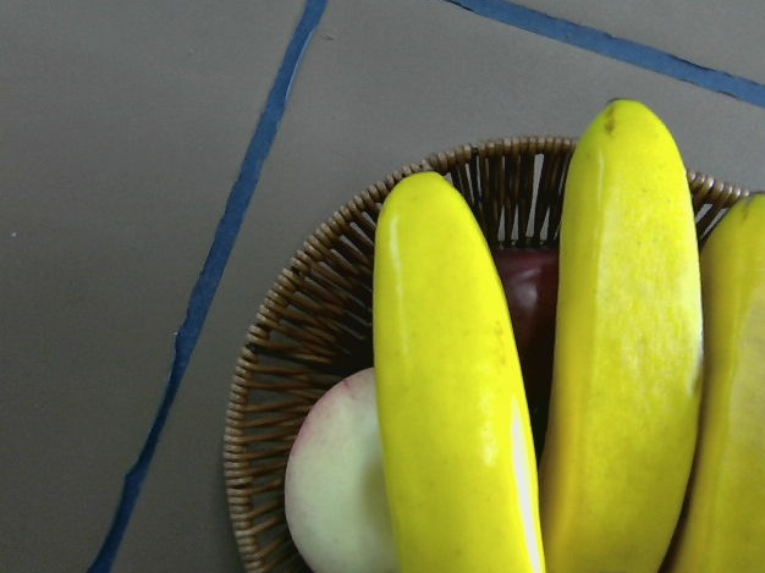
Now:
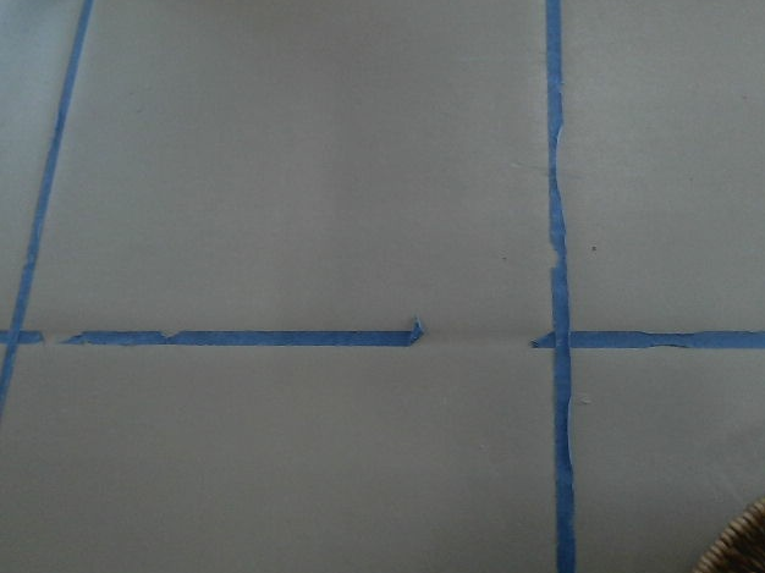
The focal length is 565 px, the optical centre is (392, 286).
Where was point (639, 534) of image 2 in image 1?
[329, 194]
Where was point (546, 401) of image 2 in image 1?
[287, 23]
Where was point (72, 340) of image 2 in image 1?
out of view
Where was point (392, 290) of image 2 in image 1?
out of view
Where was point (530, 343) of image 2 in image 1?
out of view
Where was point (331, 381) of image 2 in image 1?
out of view
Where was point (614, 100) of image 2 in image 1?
out of view
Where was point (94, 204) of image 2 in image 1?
out of view
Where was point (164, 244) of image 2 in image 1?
out of view
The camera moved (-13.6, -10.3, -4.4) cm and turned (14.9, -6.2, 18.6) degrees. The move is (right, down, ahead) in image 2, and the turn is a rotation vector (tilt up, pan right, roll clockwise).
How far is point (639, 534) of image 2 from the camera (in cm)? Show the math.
In image 1: (329, 194)
Lens distortion: small
With the camera's turn undone = (329, 194) rotated by (-14.9, 6.2, -18.6) degrees = (388, 354)
Disparity in x = 388 − 639 = -251 px
Pixels from centre = 388 − 392 = -4 px
Depth = (focal length × move right − pixels from centre × move ahead) / disparity = (565 × (-13.6) − (-4) × (-4.4)) / (-251) = (-7684 − 17.6) / (-251) = -7701.6 / (-251) = 30.7 cm
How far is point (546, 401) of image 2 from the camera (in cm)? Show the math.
In image 1: (287, 23)
Lens distortion: small
With the camera's turn undone = (287, 23) rotated by (-14.9, 6.2, -18.6) degrees = (305, 219)
Disparity in x = 305 − 546 = -241 px
Pixels from centre = 305 − 392 = -87 px
Depth = (focal length × move right − pixels from centre × move ahead) / disparity = (565 × (-13.6) − (-87) × (-4.4)) / (-241) = (-7684 − 382.8) / (-241) = -8066.8 / (-241) = 33.5 cm
